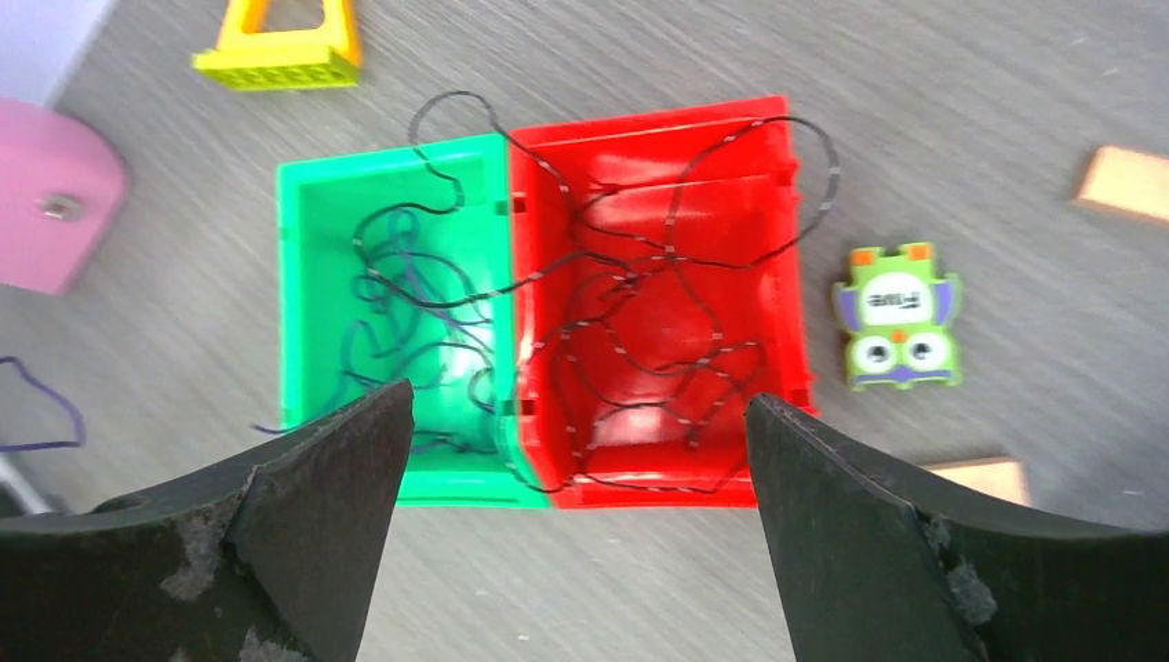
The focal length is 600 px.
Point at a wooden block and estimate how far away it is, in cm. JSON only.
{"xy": [1126, 179], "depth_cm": 26.8}
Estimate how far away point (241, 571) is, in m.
0.077
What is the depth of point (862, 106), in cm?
30.8
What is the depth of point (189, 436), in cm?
39.6
